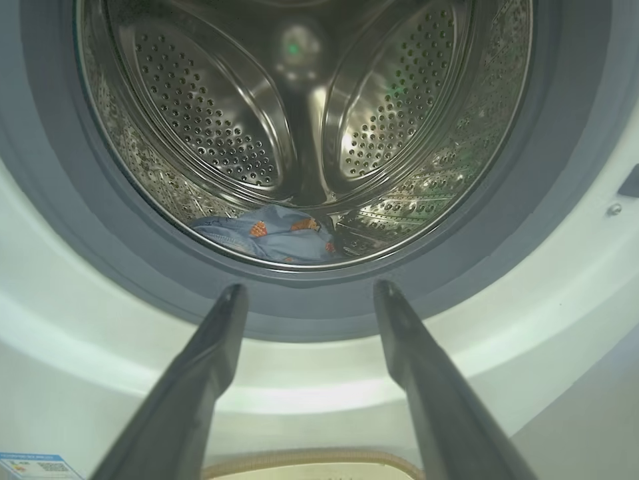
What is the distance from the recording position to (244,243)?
13.47 inches

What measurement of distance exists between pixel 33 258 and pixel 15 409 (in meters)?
0.148

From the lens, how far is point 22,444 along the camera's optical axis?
0.906 feet

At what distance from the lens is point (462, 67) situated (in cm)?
44.7

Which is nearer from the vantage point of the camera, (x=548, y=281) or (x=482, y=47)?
(x=548, y=281)

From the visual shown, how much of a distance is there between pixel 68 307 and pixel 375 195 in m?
0.437

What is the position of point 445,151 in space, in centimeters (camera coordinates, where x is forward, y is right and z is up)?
(48.0, 18.5, 13.0)

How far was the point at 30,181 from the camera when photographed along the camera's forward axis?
0.514ft

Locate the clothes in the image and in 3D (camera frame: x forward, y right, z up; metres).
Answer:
[280,237], at (0.372, -0.044, 0.003)

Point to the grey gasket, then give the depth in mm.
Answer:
(306,309), 255 mm

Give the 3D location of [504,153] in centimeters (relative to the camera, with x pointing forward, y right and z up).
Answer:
(23.5, 13.3, 6.2)

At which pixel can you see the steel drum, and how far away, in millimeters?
(208,121), 456 millimeters

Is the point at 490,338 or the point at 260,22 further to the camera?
the point at 260,22

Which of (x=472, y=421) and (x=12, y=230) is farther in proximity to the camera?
(x=12, y=230)

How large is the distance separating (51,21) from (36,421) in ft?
0.951

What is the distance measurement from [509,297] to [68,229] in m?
0.298

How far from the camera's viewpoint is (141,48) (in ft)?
1.294

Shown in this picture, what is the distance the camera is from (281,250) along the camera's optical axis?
35.8 cm

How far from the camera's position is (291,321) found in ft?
0.813

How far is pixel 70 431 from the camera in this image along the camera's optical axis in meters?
0.270
